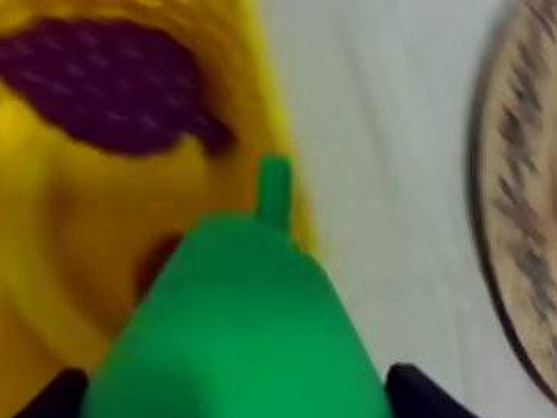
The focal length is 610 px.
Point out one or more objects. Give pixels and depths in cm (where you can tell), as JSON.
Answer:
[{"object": "purple toy grapes", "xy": [108, 85], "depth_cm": 30.0}, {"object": "green toy pear", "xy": [239, 374]}]

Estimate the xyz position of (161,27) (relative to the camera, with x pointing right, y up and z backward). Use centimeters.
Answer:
(-6.0, 9.5, -30.6)

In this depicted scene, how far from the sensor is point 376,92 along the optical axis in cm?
33.3

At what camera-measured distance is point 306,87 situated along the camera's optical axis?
0.335m

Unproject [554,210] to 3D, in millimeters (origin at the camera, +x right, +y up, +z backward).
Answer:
(157, -1, -321)

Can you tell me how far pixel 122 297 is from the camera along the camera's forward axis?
0.329 metres

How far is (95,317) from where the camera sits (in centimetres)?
32.3

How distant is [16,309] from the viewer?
29.8 centimetres

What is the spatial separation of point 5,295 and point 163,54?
15.1 cm

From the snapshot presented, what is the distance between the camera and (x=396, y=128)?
13.07 inches

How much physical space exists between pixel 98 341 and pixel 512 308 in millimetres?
228

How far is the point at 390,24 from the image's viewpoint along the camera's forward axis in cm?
33.2

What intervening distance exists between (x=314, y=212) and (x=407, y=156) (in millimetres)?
60

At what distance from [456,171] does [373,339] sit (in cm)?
10.4

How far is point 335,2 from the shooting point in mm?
334
